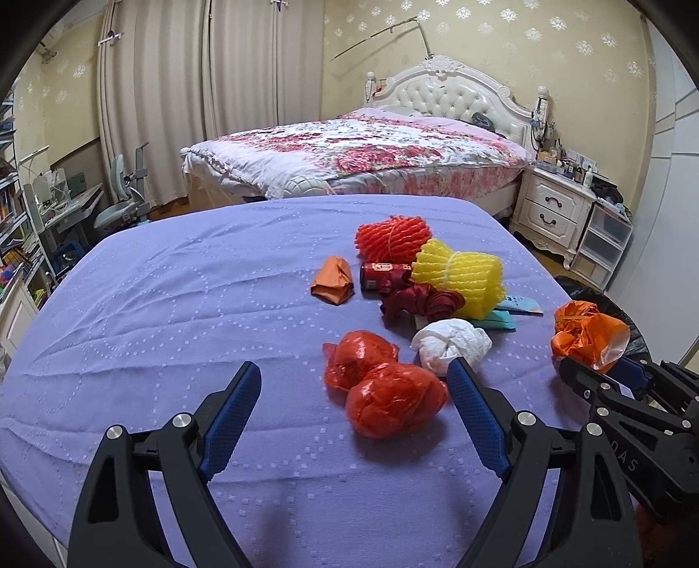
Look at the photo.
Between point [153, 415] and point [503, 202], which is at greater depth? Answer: point [503, 202]
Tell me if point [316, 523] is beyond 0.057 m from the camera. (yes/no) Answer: yes
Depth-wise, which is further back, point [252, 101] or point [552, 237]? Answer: point [252, 101]
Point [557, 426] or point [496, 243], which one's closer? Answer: point [557, 426]
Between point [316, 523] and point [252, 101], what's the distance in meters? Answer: around 3.080 m
